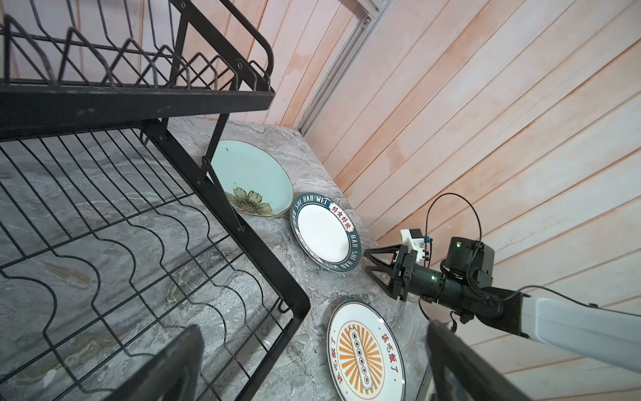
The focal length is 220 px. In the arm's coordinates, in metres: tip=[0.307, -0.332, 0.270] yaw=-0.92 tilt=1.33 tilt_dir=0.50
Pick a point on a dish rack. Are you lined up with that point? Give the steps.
Dish rack: at (132, 256)
Where the gripper would land if lowered straight down: below the image
Offset right in the image ≈ -0.124 m
Offset up in the image ≈ 0.141 m
Image right, in the arm's axes = (cos(yaw), sin(yaw)) = (cos(-0.92), sin(-0.92)) = (0.606, -0.796)
Image up, in the arm's axes = (-sin(yaw), cos(yaw)) = (0.796, 0.606)
Move = offset right × image right + offset up × image up = -0.124 × (0.606, -0.796) + 0.141 × (0.796, 0.606) = (0.037, 0.184) m
New position = tip + move = (0.307, -0.332) + (0.037, 0.184) = (0.344, -0.148) m
Distance to move = √(0.037² + 0.184²) = 0.188 m
Lined up (within 0.02 m)? 0.188 ≥ 0.02, so no
